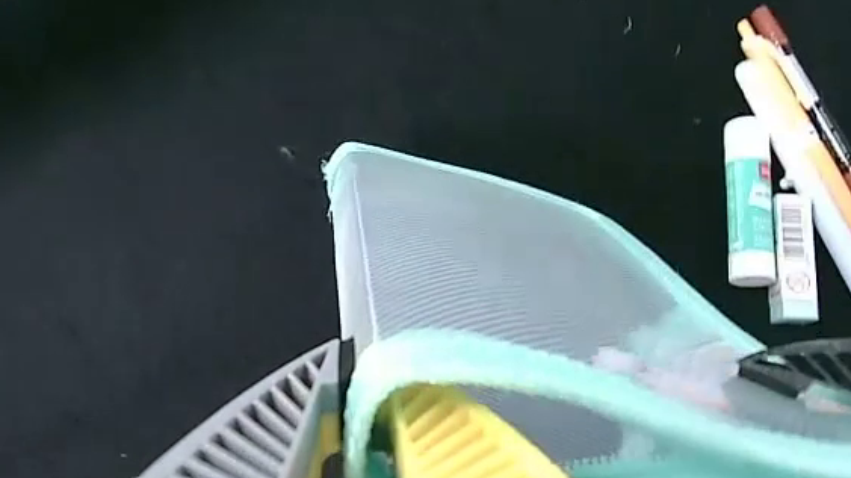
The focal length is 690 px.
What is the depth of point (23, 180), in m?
0.396
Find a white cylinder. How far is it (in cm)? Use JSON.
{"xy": [745, 136], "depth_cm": 35.4}
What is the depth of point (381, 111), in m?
0.389
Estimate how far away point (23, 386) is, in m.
0.360
